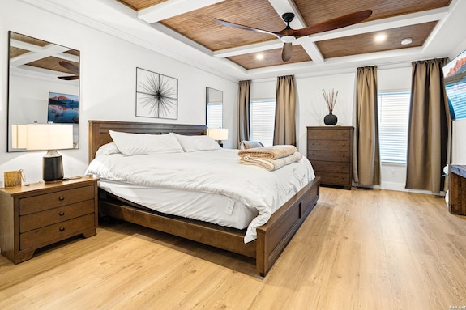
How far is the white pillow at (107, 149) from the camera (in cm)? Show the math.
Edge pixels: (95, 155), (119, 151)
Actual span ≈ 32.2 cm
Apparent span = √((119 - 95)² + (155 - 151)²) = 24 px
Focal length ≈ 220 px
Depth = focal length × actual span / apparent span = 220 × 32.2 / 24 = 295.2 cm
